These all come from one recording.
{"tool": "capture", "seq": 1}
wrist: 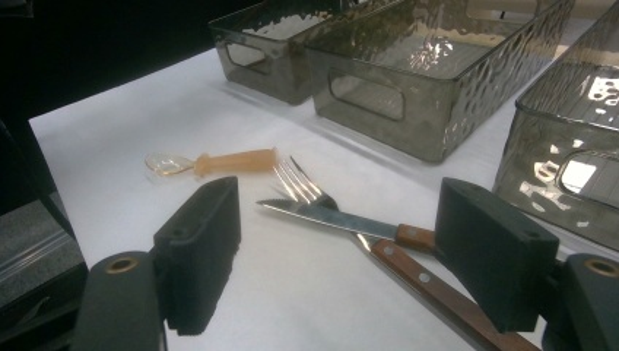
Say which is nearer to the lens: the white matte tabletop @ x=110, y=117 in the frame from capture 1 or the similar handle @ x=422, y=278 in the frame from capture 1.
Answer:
the similar handle
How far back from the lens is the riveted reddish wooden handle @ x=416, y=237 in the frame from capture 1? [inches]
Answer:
approximately 8.0 inches
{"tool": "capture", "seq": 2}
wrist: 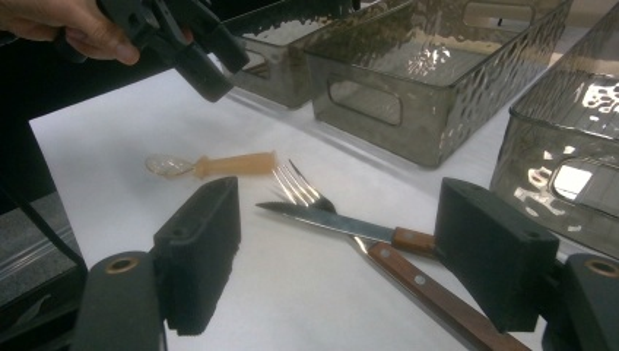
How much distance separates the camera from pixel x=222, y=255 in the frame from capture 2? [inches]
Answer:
approximately 3.3 inches
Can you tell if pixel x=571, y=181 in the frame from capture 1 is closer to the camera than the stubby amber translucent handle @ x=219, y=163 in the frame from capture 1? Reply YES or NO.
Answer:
YES
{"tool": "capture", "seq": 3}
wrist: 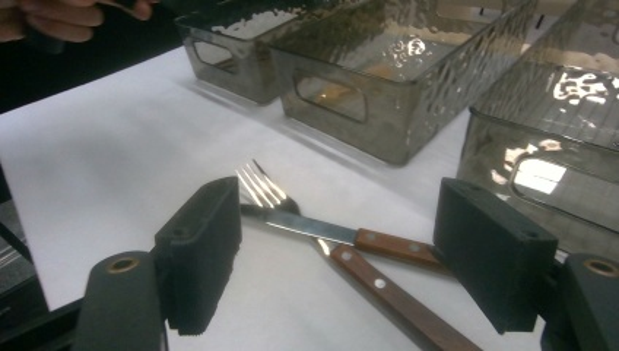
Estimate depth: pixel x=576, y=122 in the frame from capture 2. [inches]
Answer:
approximately 11.4 inches
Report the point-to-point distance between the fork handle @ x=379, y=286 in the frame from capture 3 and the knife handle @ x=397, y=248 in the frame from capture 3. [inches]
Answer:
approximately 1.1 inches
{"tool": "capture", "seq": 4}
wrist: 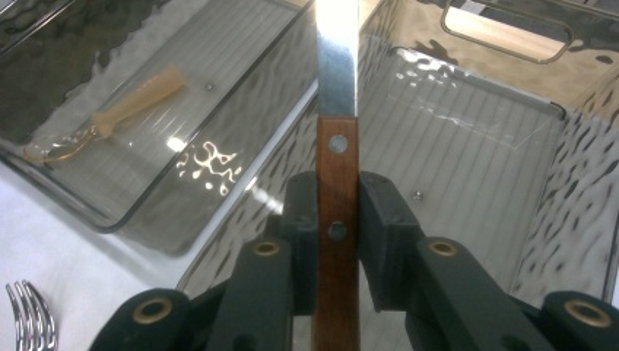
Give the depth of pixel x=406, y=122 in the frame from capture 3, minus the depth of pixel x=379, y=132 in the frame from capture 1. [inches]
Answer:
-2.1 inches
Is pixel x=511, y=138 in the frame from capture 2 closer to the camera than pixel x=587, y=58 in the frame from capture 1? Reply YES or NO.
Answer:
YES
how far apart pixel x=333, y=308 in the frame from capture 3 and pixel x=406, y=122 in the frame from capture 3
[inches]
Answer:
approximately 5.5 inches
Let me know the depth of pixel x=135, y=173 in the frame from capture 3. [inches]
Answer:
approximately 11.9 inches
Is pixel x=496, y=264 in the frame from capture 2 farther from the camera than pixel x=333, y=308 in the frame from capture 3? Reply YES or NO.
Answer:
NO
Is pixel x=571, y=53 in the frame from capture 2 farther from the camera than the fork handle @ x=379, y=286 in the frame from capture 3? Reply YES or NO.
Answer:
YES
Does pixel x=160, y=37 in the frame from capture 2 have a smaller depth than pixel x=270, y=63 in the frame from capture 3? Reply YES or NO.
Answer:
YES
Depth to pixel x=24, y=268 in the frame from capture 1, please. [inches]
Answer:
approximately 41.7 inches
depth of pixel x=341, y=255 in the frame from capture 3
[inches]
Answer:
approximately 7.8 inches
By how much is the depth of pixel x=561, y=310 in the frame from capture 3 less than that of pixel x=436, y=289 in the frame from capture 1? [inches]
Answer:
4.5 inches
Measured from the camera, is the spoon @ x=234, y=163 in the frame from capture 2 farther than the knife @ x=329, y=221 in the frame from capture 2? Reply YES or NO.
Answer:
YES
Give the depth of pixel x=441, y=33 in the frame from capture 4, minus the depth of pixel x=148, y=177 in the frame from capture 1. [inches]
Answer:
-2.1 inches
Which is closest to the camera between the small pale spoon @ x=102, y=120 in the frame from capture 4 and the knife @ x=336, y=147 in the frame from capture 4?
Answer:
the knife
